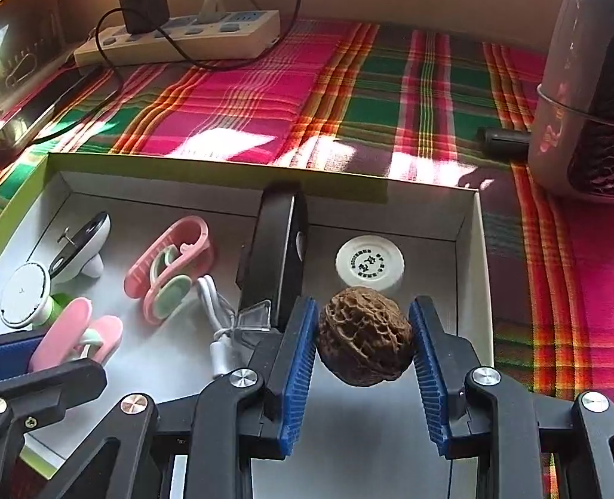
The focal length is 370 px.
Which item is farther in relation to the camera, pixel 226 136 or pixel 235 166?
pixel 226 136

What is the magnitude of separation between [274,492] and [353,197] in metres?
0.122

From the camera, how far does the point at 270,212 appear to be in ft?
0.487

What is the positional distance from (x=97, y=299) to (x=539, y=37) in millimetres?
455

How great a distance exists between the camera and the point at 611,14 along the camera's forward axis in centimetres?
9.0

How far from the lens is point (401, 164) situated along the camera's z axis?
0.200m

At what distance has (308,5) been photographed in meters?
0.352

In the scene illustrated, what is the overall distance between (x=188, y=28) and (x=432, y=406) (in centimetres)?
38.3

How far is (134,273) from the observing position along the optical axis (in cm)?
15.0

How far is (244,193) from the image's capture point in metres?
0.168

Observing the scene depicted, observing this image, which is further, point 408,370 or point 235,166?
point 235,166

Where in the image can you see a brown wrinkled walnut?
(365, 335)

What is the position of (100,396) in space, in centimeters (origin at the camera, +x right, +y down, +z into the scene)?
(-9.1, 6.5, 13.3)

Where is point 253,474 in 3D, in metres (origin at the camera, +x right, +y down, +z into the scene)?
(-0.022, 0.081, 0.115)

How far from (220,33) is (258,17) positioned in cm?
4.8

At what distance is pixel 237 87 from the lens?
0.263 metres

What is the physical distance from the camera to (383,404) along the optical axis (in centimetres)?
12.6

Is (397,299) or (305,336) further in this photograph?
(397,299)
